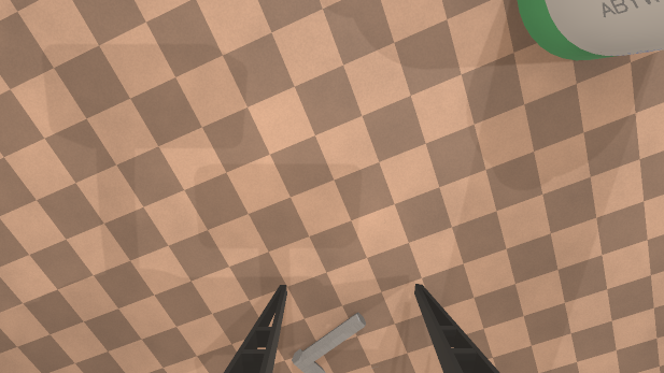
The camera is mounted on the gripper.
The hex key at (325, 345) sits 16.1 cm from the camera.
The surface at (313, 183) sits 14.2 cm from the camera.
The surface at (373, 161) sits 13.9 cm from the camera.
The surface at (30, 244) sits 14.9 cm from the camera.
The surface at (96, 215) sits 14.5 cm from the camera.
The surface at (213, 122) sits 13.2 cm from the camera.
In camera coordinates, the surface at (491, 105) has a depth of 13.2 cm.
